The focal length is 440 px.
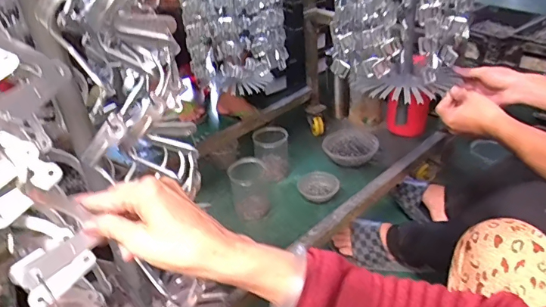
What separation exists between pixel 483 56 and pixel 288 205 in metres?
1.02

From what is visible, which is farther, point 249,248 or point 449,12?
point 449,12

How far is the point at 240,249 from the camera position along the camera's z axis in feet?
1.05

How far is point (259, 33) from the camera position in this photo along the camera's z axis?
1.06 m

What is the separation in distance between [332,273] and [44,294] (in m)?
0.32

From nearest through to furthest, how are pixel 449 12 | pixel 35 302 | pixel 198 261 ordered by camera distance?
pixel 198 261 → pixel 35 302 → pixel 449 12

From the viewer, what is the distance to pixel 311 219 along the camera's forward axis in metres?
1.17

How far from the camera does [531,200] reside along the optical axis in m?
0.57

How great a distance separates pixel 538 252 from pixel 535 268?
20mm

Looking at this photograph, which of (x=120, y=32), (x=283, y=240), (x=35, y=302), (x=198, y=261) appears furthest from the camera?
(x=283, y=240)

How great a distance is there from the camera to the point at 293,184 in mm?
1266

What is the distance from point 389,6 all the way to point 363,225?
500 millimetres

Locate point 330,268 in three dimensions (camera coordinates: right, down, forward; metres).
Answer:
(0.044, 0.087, 0.330)

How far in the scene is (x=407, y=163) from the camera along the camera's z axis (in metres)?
1.21

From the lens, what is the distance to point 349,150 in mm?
1316

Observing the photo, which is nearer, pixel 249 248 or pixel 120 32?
pixel 249 248

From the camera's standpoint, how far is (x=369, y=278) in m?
0.34

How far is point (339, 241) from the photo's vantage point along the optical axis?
101.9 centimetres

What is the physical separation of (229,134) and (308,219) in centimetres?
36.8

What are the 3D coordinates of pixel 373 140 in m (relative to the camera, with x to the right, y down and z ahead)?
(0.311, -0.041, 1.354)

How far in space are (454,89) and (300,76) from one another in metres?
1.05

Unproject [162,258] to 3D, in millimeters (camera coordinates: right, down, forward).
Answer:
(-81, 77, 319)

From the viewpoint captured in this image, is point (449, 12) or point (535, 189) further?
point (449, 12)
